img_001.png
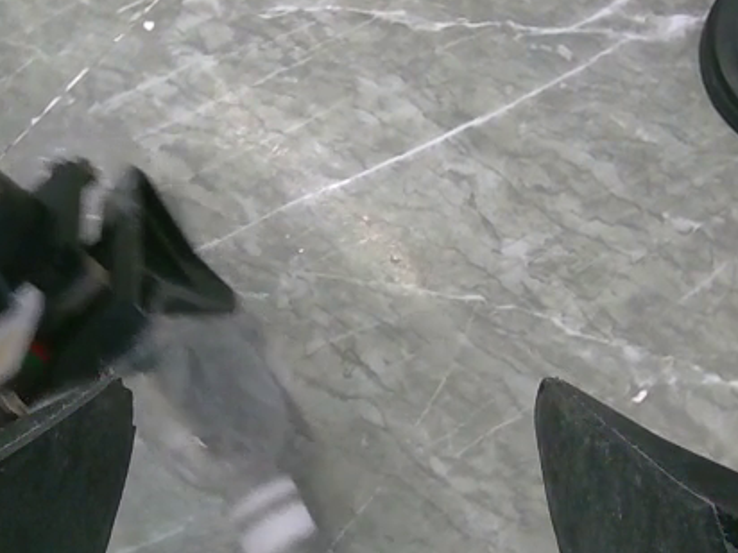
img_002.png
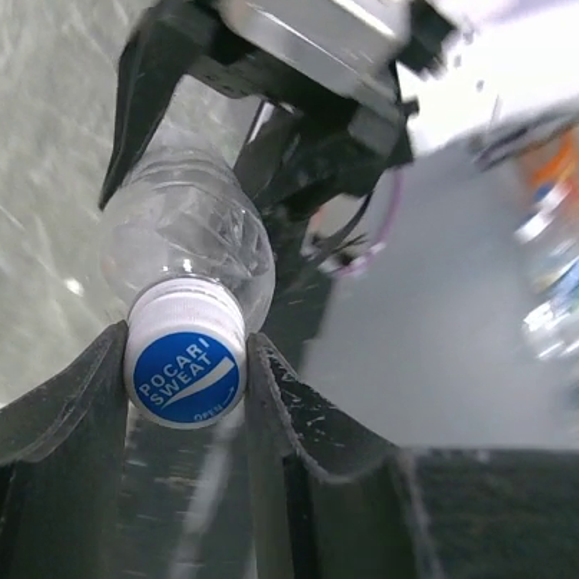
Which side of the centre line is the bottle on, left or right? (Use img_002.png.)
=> left
